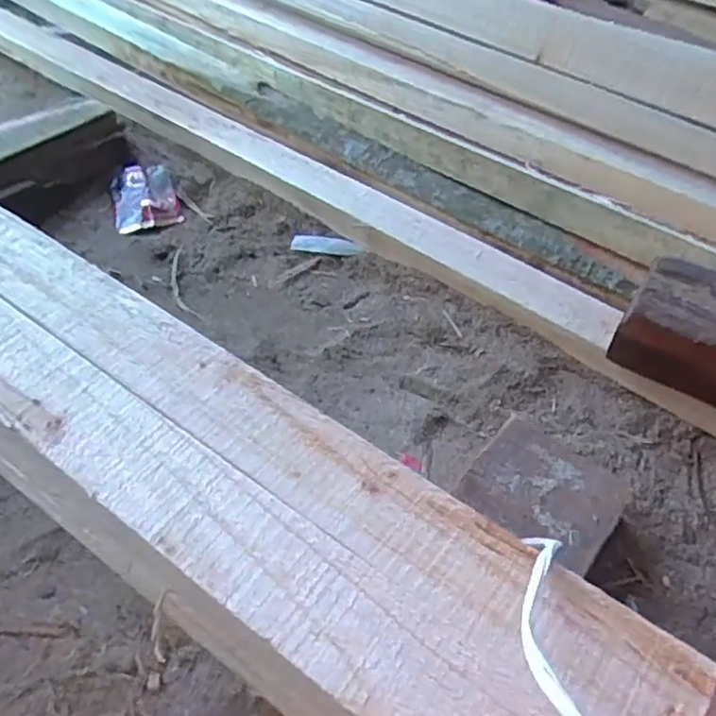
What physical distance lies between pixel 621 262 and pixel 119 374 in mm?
571

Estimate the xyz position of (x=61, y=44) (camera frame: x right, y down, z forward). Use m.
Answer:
(-0.502, -0.531, 1.130)

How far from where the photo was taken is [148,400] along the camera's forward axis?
42.1 cm

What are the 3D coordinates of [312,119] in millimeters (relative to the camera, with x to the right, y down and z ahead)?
(-66, -344, 961)

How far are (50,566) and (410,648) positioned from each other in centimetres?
41.8

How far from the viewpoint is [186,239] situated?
0.893 metres

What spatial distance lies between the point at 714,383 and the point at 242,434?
44.7cm

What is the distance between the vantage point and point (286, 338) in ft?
2.565

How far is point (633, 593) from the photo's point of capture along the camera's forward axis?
1.885 ft

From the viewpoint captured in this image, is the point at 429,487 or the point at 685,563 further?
the point at 685,563

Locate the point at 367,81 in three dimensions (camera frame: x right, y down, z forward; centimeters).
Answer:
(1.5, -41.9, 101.0)

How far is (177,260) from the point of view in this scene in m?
0.872

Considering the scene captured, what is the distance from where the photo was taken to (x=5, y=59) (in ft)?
4.039

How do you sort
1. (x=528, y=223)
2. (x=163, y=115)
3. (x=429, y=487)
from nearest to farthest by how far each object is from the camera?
(x=429, y=487), (x=528, y=223), (x=163, y=115)

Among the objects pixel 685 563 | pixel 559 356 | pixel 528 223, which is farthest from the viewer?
pixel 528 223

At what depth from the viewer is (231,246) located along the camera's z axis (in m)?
0.889

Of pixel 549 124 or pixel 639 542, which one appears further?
pixel 549 124

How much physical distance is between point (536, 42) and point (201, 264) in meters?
0.533

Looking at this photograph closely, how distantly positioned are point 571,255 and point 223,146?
0.506 metres

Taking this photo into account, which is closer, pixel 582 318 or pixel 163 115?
pixel 582 318

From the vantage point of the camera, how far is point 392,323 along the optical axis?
776 millimetres

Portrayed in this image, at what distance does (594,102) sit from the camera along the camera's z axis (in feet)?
2.821

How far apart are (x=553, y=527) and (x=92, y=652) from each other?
1.297 feet
